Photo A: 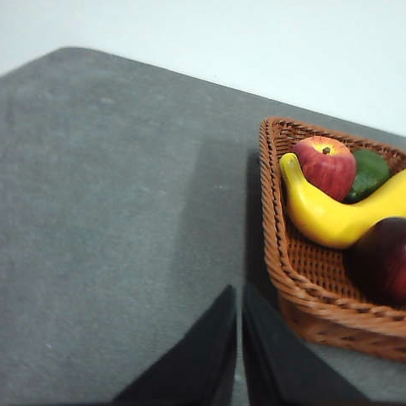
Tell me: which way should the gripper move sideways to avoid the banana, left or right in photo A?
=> Left.
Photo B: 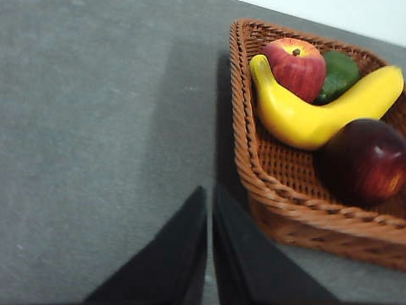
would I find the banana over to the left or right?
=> Right.
